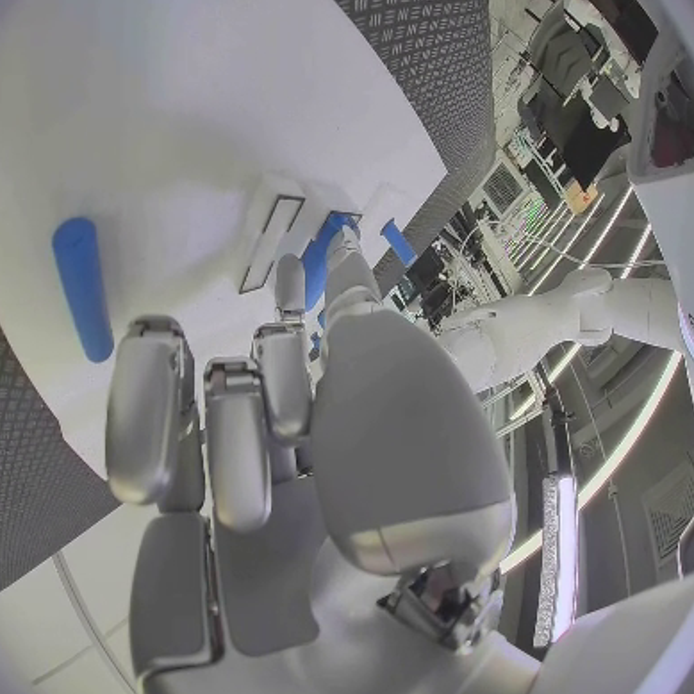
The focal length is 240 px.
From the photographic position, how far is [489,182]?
5.942 feet

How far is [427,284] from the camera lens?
1.74m

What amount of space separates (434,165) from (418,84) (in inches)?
4.98

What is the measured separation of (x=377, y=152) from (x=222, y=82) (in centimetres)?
11.6

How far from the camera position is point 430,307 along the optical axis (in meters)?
1.75

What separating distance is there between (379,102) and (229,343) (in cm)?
17.4

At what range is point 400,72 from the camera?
0.10 metres

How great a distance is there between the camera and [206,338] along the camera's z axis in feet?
0.50

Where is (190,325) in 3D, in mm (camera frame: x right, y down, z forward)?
(-96, -10, 129)

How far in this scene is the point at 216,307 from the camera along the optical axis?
13.8cm

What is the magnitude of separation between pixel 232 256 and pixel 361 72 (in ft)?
0.33

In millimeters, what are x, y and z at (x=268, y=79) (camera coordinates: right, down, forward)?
(-27, -76, 62)

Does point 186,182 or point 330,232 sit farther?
point 330,232

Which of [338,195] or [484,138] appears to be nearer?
[338,195]

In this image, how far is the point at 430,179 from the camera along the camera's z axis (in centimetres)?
25.0

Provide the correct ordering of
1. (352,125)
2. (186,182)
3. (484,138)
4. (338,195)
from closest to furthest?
(186,182) < (352,125) < (338,195) < (484,138)

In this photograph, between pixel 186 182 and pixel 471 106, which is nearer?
pixel 186 182

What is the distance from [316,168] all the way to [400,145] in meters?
0.08

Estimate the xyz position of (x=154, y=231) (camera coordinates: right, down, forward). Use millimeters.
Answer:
(-75, -36, 71)

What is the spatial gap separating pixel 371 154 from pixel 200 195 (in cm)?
11.2

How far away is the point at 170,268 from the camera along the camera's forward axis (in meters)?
0.09

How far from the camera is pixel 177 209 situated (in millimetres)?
73

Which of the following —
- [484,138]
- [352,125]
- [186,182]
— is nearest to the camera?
[186,182]
